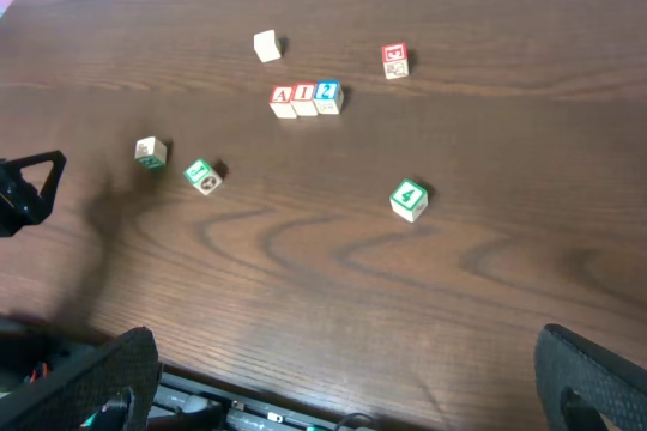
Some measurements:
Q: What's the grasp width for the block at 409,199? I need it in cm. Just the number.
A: 3.6
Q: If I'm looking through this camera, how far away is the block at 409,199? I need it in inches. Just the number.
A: 16.2
